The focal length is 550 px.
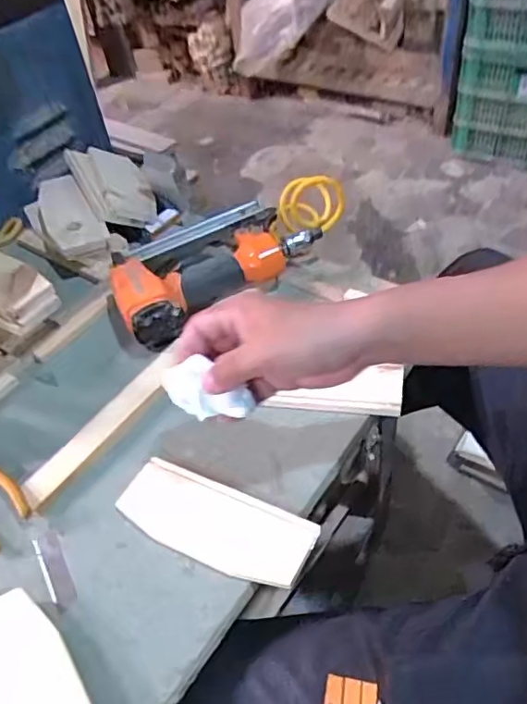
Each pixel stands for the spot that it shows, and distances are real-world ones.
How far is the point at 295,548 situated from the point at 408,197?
4.753 feet

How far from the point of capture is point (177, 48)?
2.40 meters

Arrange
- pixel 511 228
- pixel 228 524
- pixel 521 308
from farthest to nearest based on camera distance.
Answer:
pixel 511 228, pixel 228 524, pixel 521 308

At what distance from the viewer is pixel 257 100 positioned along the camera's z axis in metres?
2.22

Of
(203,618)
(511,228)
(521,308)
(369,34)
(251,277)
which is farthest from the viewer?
(369,34)

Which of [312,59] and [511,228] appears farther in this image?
[312,59]

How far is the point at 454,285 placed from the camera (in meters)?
0.40

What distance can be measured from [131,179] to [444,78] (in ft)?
3.85

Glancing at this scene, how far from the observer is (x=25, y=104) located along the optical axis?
92.7 cm

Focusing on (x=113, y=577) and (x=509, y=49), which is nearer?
(x=113, y=577)

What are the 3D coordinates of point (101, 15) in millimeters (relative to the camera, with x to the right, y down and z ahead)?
(-568, -1188, 2311)

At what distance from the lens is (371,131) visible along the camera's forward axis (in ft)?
6.27

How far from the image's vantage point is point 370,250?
4.911 ft

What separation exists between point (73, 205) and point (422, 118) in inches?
58.23

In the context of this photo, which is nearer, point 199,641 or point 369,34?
point 199,641

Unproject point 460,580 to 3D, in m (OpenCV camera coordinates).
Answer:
(0.341, 0.396, 0.863)

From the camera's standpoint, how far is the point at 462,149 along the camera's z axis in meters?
1.77

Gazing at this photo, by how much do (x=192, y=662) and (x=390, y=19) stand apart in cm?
175.7

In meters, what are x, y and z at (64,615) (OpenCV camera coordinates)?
(-0.166, 0.226, 0.452)

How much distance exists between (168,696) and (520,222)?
1.49m

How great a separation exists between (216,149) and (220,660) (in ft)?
5.96

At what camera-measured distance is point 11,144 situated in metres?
0.92

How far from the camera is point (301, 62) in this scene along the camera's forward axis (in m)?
1.94
